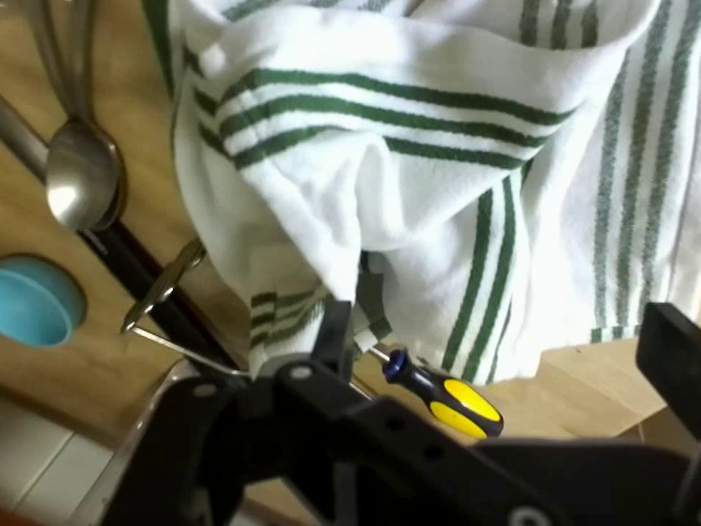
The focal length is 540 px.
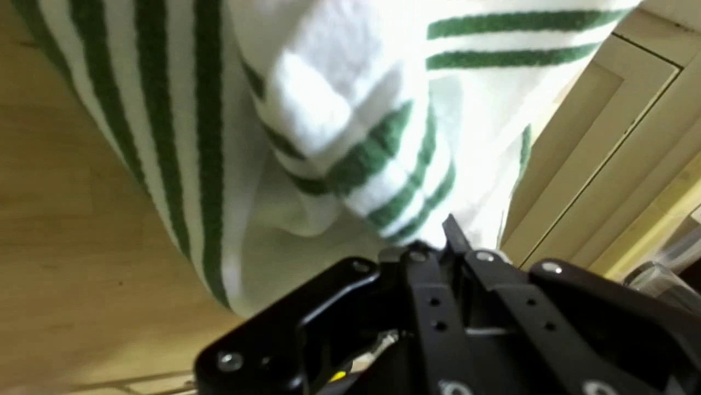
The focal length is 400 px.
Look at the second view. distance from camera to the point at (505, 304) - 9.7 centimeters.
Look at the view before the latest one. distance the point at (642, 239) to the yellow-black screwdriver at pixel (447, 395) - 16.9 centimeters.
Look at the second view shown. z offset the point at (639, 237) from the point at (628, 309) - 42.6 centimeters.
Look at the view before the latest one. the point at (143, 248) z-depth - 35.3 centimeters.
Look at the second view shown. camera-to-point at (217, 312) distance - 23.3 centimeters.
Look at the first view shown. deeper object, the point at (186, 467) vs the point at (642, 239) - The point at (642, 239).
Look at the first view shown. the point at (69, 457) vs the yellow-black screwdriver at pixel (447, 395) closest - The yellow-black screwdriver at pixel (447, 395).
